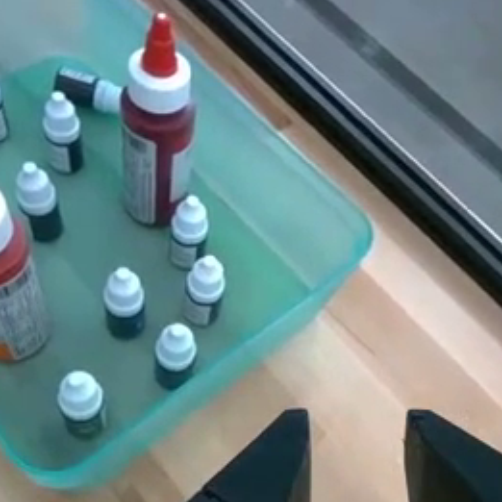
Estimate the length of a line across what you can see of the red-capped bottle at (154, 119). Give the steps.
Real size ≈ 3.3 cm
Opposite edges: (122, 119), (193, 119)
Size in pixels = 193 − 122 = 71 px
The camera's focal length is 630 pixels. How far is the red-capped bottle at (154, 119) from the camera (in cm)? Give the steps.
Depth = focal length × real size ÷ size in pixels = 630 × 3.3 ÷ 71 = 29.3 cm
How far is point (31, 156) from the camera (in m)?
0.353
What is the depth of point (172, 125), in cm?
28.5
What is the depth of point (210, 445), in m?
0.301
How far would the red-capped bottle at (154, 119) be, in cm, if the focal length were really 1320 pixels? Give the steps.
Depth = focal length × real size ÷ size in pixels = 1320 × 3.3 ÷ 71 = 61.4 cm
